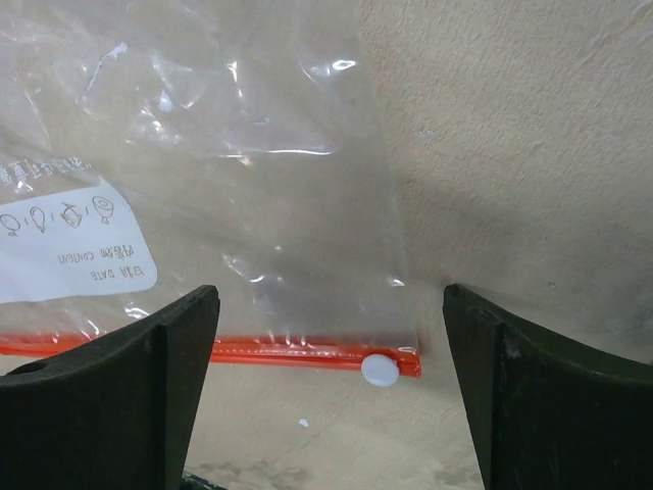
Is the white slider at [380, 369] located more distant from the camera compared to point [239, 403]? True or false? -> False
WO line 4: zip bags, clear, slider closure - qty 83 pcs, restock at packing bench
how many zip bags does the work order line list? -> 83 pcs
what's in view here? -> A clear zip bag with a slider and a printed label, lying on a beige surface, plus two black gripper fingers.
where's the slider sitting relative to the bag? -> The slider is on the bag's zip strip, near its right-hand end.
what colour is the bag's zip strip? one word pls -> Red
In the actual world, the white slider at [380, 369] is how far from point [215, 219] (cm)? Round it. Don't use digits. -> Nine centimetres
